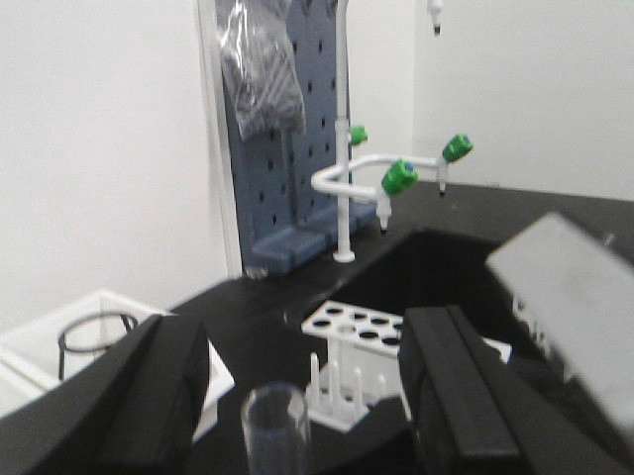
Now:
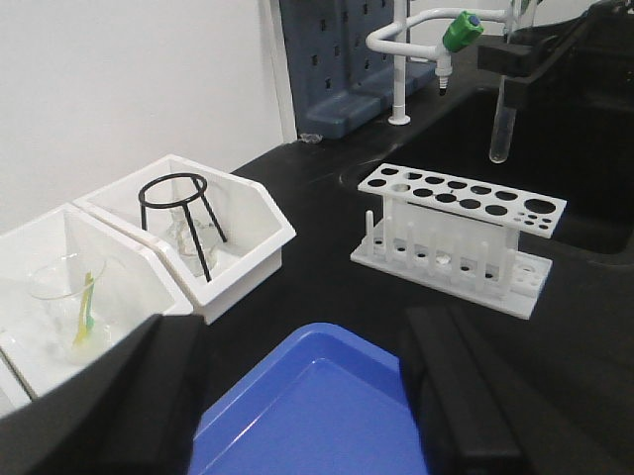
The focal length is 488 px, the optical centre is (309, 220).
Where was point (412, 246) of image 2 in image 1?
[360, 396]
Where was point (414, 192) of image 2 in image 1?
[360, 335]
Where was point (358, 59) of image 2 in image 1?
[303, 197]
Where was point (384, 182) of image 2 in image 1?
[329, 323]
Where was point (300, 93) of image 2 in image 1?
[246, 228]
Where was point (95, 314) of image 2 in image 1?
out of view
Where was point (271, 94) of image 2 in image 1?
[217, 228]
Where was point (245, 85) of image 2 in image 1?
[190, 219]
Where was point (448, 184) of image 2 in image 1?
[393, 327]
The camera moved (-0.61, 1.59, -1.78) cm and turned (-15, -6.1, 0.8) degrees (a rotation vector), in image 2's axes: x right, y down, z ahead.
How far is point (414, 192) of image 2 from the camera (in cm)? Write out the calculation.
Same point in image 1: (360, 335)
Lens distortion: small
With the camera's turn undone = (360, 335) rotated by (15, 6.1, -0.8) degrees = (412, 205)
Parallax in y = 205 - 192 = 13 px
Pixels from centre = 205 - 220 = -15 px
Depth = (focal length · move down - pixels from centre · move ahead) / parallax = (488 · 1.59 - (-15) · (-1.78)) / 13 = (775.92 - 26.7) / 13 = 749.22 / 13 = 57.6 cm
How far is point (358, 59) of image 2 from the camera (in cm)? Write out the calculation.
Same point in image 1: (303, 197)
Lens distortion: small
With the camera's turn undone = (303, 197) rotated by (15, 6.1, -0.8) degrees = (355, 63)
Parallax in y = 63 - 59 = 4 px, too small to triangulate
Estimated depth ≈ 104.8 cm
